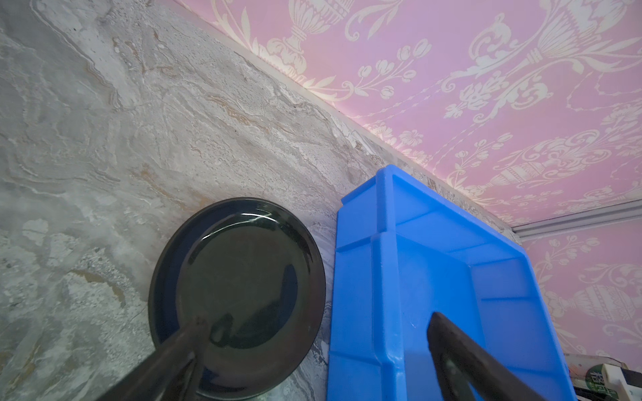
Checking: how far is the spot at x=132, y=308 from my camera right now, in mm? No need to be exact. around 162 millimetres
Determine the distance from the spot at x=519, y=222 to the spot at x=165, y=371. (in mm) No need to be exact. around 963 millimetres
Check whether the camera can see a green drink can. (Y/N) N
